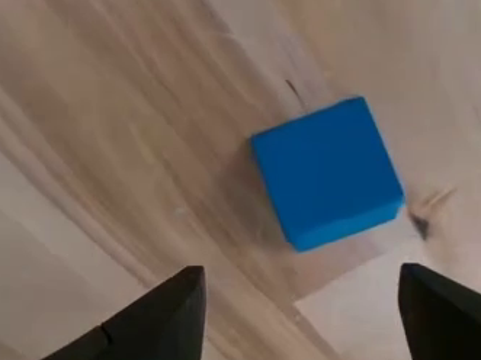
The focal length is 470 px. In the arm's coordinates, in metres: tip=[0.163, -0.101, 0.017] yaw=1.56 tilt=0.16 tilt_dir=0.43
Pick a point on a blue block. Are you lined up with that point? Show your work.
Blue block: at (320, 153)
Where the gripper would land: (300, 249)
Gap right in the picture ≈ 0.005 m
Gap up in the picture ≈ 0.023 m
Picture right, in the arm's axes = (cos(yaw), sin(yaw)) = (cos(1.56), sin(1.56)) = (0.011, 1.000)
Picture up, in the arm's axes = (-sin(yaw), cos(yaw)) = (-1.000, 0.011)
Move = gap right × picture right + gap up × picture up = 0.005 × (0.011, 1.000) + 0.023 × (-1.000, 0.011) = (-0.023, 0.005) m
Target = tip + move = (0.163, -0.101) + (-0.023, 0.005) = (0.140, -0.096) m
Length of the move = √((-0.023)² + 0.005²) = 0.024 m
Lined up (within 0.02 m)? 0.024 ≥ 0.02, so no
